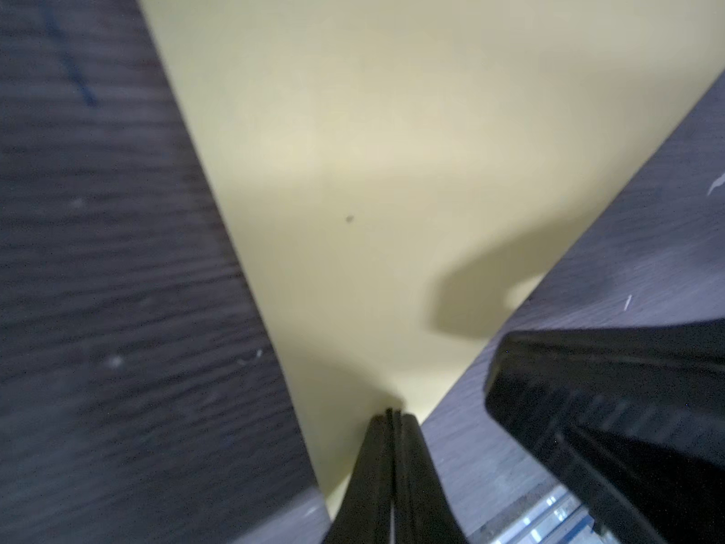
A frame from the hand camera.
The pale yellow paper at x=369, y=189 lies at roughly 64 millimeters from the camera.
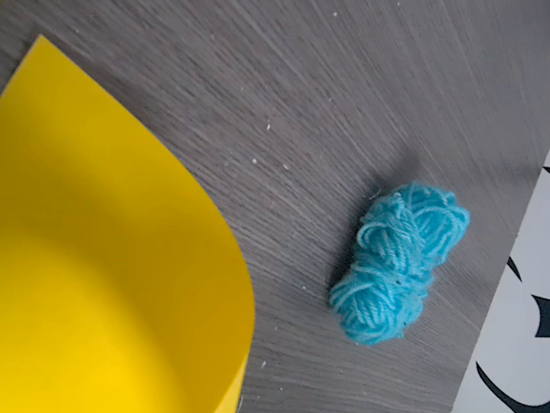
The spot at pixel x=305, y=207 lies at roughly 228 millimeters from the camera.
